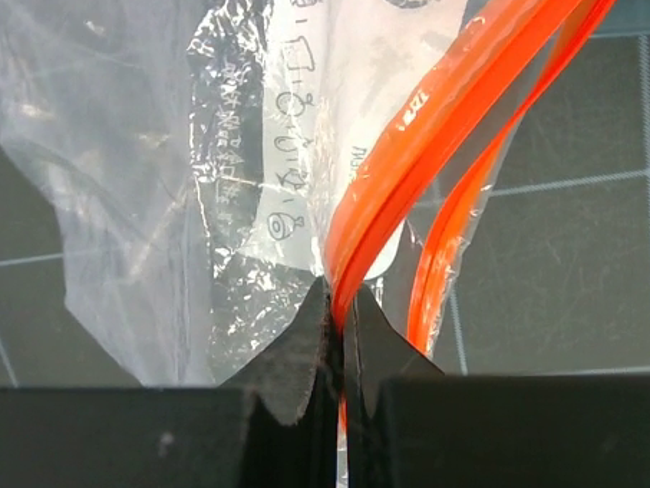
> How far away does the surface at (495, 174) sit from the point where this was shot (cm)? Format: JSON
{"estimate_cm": 26.8}
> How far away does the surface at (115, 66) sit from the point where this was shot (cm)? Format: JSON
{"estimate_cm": 29.5}
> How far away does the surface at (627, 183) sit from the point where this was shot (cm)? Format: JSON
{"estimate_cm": 26.6}
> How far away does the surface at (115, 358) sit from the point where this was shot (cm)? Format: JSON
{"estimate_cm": 37.7}
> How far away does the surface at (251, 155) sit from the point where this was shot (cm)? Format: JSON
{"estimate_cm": 27.0}
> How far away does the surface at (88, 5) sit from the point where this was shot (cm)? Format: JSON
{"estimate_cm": 29.0}
